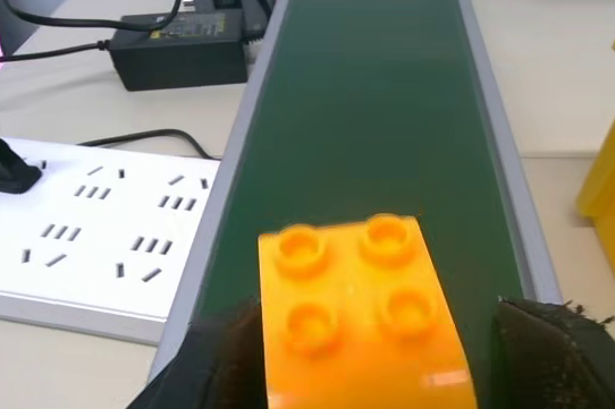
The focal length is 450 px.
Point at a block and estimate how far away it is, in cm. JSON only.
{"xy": [362, 359], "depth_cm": 7.4}
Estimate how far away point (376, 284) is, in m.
0.080
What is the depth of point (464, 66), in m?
0.175
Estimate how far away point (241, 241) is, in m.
0.118
